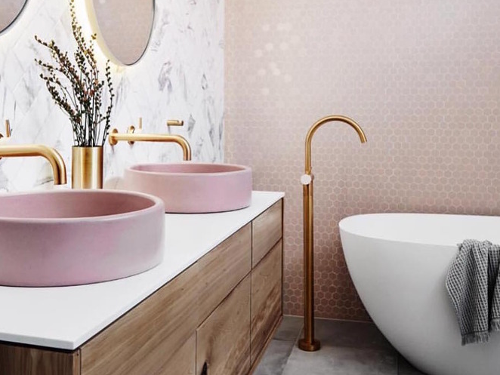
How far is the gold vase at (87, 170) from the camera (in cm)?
172.2
